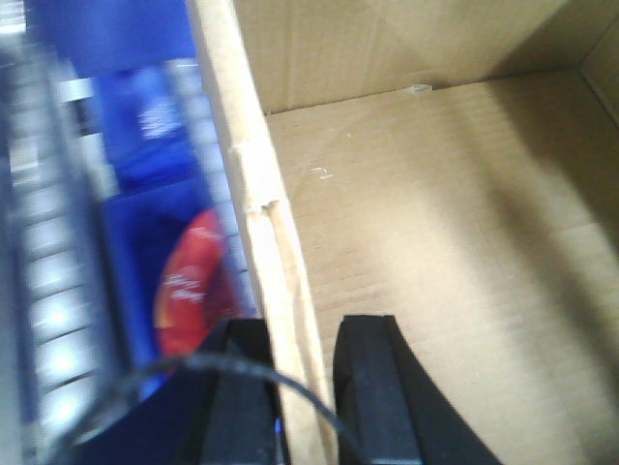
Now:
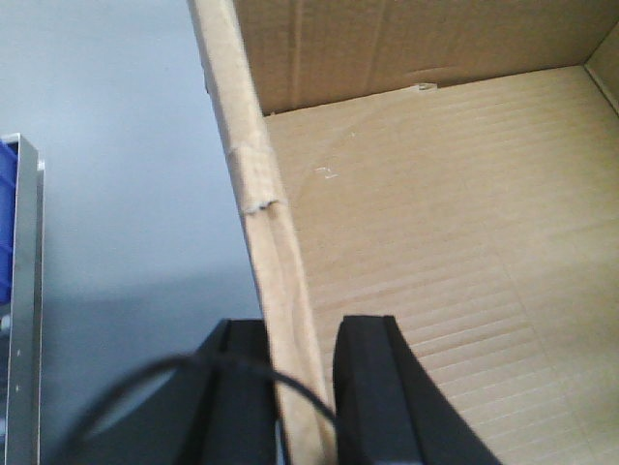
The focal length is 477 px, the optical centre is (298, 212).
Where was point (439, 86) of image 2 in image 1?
[434, 88]
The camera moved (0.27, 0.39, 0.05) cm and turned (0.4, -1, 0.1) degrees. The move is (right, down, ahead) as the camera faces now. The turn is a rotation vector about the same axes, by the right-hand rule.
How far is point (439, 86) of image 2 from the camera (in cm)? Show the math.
Match in image 1: (434, 88)
Lens distortion: small
Without the rotation = (434, 88) rotated by (-0.4, 1, -0.1) degrees = (443, 91)
Parallax in y = 91 − 86 = 5 px, too small to triangulate
Estimated depth ≈ 36.1 cm
